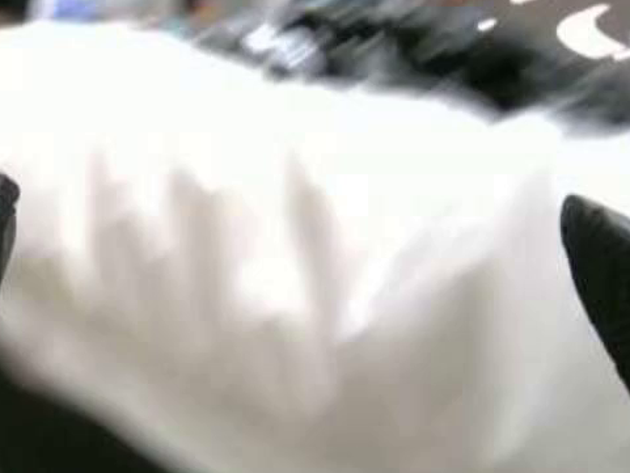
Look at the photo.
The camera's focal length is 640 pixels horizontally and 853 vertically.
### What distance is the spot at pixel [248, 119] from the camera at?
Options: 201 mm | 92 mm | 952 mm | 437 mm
437 mm

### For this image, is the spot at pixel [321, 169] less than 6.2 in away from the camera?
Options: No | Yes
No

